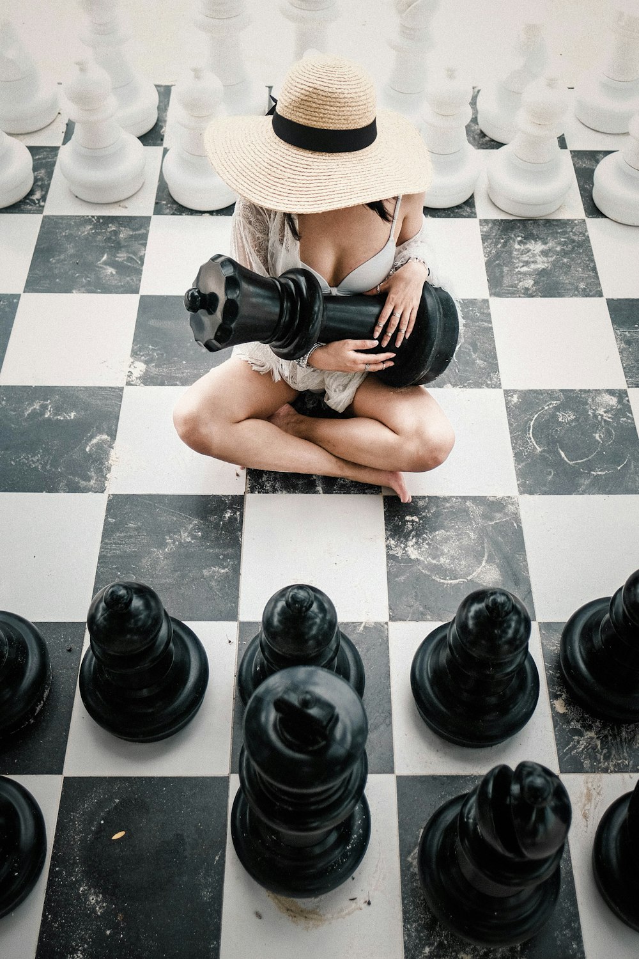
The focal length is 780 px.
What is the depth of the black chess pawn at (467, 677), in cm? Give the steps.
Opposite edges: (479, 589), (478, 747)
Actual size ≈ 29.5 cm
Apparent size = √((479 − 478)² + (747 − 589)²) = 158 px
Depth = focal length × actual size / apparent size = 780 × 29.5 / 158 = 145.6 cm
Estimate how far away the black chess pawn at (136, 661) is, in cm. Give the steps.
Opposite edges: (141, 583), (141, 742)
Actual size ≈ 29.6 cm
Apparent size = 742 − 583 = 159 px
Depth = focal length × actual size / apparent size = 780 × 29.6 / 159 = 145.2 cm
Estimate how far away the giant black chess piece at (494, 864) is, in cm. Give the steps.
Opposite edges: (498, 764), (498, 945)
Actual size ≈ 28.1 cm
Apparent size = 945 − 764 = 181 px
Depth = focal length × actual size / apparent size = 780 × 28.1 / 181 = 121.1 cm
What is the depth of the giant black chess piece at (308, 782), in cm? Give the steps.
Opposite edges: (300, 666), (300, 898)
Actual size ≈ 33.0 cm
Apparent size = 898 − 666 = 232 px
Depth = focal length × actual size / apparent size = 780 × 33.0 / 232 = 110.9 cm
